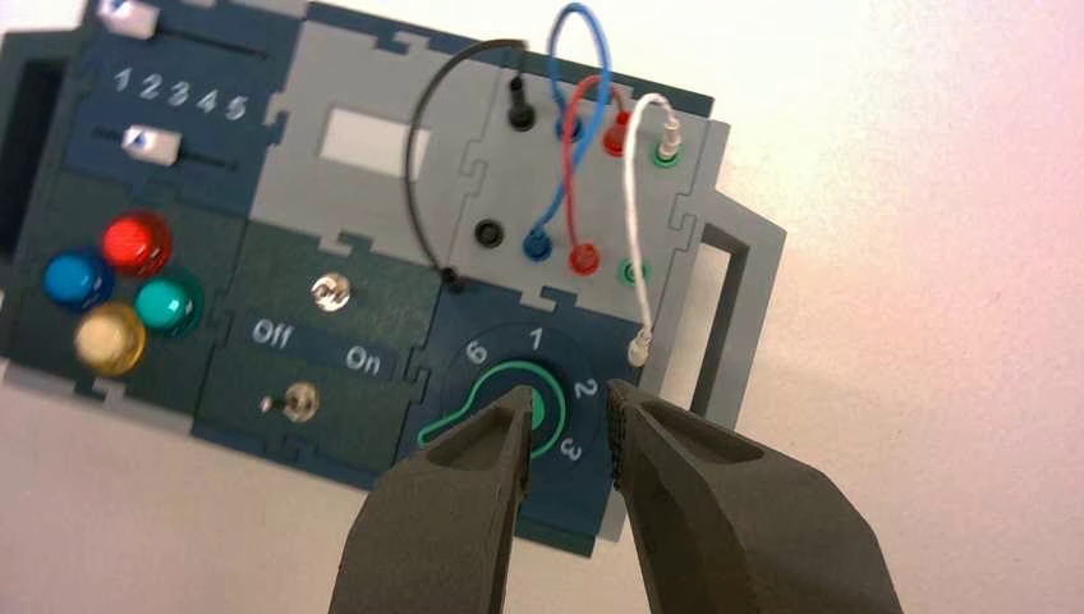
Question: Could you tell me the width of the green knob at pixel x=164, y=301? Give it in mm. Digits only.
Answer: 25

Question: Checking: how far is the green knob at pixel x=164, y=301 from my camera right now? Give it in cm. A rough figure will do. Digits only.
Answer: 25

